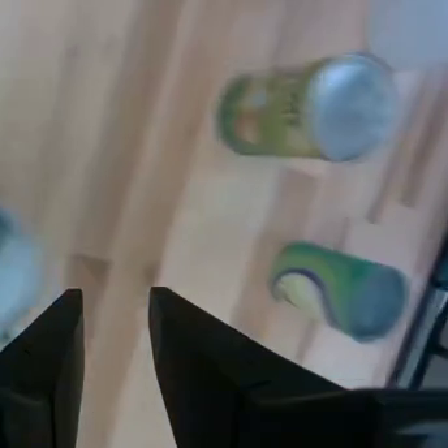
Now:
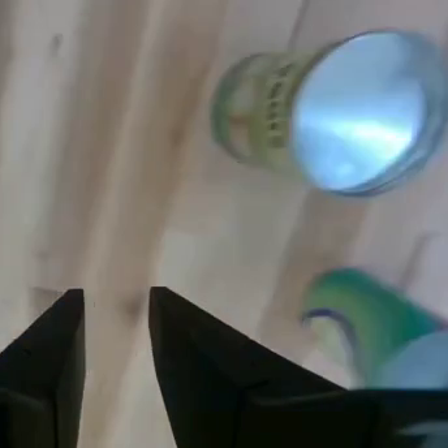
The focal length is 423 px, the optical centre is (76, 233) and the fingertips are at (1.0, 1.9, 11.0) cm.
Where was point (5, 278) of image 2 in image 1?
[48, 246]
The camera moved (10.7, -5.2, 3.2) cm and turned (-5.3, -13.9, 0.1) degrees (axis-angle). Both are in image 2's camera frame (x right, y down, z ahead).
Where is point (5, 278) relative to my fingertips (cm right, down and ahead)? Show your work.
Same point in image 1: (48, 246)
Lens distortion: small
Without the rotation = (48, 246) rotated by (5.3, 13.9, -0.1) degrees = (152, 207)
Shift in x = 152 - 5 = 147 px
Pixels from centre = 152 - 76 = 76 px
Depth = (focal length * move right - pixels from centre * move ahead) / shift = (423 * 10.7 - 76 * 3.2) / 147 = (4526.1 - 243.2) / 147 = 4282.9 / 147 = 29.1 cm
Right of the camera = (x - centre x) * depth / focal length = (5 - 76) * 29.1 / 423 = -4.9 cm
Down from the camera = (y - centre y) * depth / focal length = (278 - 233) * 29.1 / 423 = 3.1 cm
From the fingertips = (right, down, depth) - fingertips = (-4.9, 3.1, 29.1) - (1.0, 1.9, 11.0) = (-5.9, 1.2, 18.1) cm
Between the fingers? no
